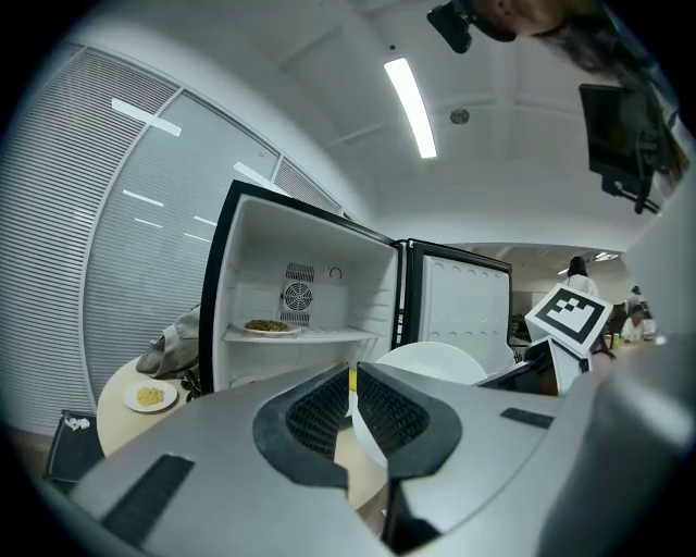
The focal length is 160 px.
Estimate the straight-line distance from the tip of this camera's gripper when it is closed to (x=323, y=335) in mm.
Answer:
283

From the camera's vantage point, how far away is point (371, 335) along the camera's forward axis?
42.7cm

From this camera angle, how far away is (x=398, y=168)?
2.56 metres

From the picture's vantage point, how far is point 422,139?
4.573 feet

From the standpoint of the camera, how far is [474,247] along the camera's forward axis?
2.04 meters

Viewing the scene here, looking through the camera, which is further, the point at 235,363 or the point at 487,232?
the point at 487,232

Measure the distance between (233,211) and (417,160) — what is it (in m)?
3.12

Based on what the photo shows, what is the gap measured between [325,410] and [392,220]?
314.1cm

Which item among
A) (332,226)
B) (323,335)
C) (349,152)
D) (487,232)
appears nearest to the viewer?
(332,226)

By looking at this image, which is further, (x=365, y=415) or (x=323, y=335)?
(x=323, y=335)

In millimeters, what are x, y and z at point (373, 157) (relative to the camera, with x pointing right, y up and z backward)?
(411, 2108, -2423)

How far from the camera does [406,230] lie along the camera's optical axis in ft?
8.81

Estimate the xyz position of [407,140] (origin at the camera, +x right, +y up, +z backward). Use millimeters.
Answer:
(881, 2126, -1992)

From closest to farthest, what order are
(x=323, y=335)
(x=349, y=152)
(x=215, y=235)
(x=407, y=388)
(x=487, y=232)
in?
1. (x=407, y=388)
2. (x=215, y=235)
3. (x=323, y=335)
4. (x=487, y=232)
5. (x=349, y=152)

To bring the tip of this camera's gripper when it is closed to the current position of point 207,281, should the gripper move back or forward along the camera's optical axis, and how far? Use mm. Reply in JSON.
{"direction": "forward", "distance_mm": 83}

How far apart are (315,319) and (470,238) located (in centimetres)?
253.4

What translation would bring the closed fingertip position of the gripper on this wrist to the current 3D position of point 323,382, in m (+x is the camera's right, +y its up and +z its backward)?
(-0.022, -0.003, 0.029)

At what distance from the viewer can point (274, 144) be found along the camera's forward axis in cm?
126.1

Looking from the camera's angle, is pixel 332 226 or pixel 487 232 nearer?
pixel 332 226

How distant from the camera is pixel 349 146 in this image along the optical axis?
223.5 centimetres

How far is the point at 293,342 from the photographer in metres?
0.30

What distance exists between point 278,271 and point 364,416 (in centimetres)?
43.2

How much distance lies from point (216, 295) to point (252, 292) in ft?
0.71

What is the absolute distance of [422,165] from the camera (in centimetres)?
238.8

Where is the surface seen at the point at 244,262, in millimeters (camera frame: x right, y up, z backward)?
(-279, 45, -390)

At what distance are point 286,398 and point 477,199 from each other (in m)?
3.10

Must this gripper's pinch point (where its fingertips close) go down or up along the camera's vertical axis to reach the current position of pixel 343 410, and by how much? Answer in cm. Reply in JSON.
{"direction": "down", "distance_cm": 3.6}
